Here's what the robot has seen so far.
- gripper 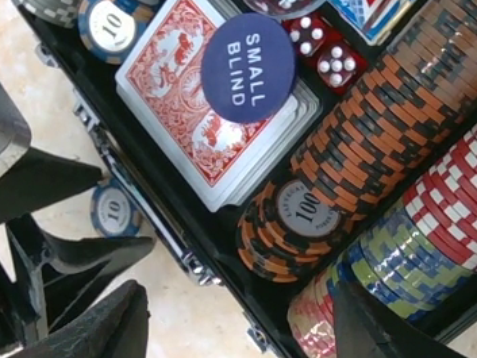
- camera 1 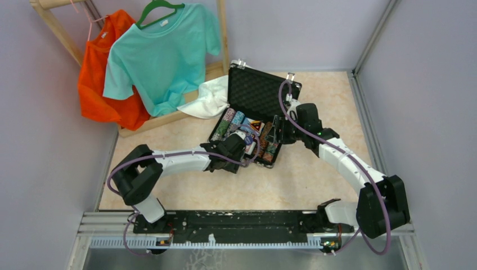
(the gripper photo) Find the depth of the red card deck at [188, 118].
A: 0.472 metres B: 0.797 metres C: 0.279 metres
C
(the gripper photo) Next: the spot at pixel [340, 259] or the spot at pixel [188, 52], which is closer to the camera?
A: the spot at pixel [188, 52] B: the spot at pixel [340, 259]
B
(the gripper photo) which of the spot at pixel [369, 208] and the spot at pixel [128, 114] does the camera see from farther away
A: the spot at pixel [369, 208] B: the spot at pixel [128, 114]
B
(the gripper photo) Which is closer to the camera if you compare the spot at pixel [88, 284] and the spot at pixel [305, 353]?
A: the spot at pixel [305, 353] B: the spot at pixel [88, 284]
A
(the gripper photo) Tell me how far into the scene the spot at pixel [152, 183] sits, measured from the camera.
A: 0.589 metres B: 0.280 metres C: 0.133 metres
B
